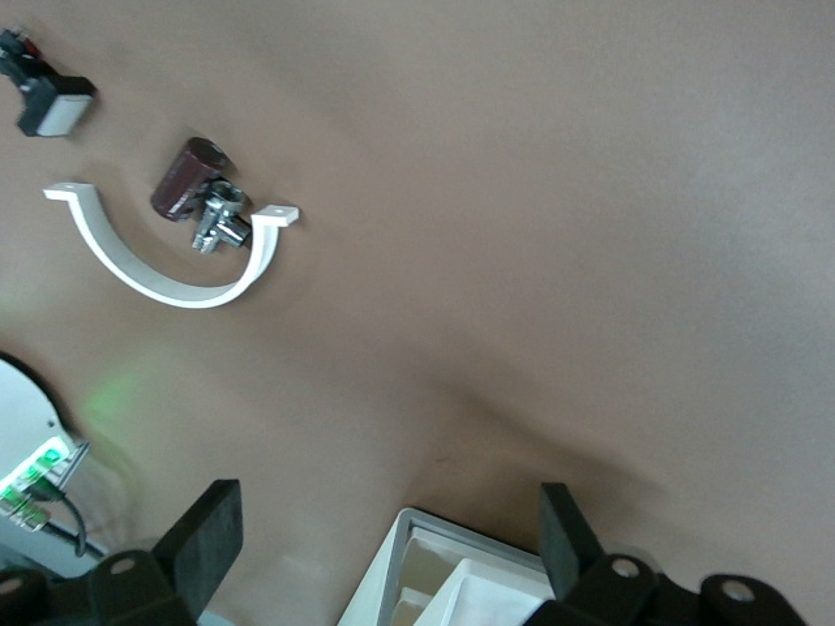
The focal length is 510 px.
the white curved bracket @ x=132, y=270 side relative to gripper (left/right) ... left
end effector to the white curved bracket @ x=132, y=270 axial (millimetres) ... 263
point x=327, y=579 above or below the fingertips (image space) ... below
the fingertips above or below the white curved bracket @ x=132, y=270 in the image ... below
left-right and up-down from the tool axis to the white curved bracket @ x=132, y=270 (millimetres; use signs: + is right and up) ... -232, 80
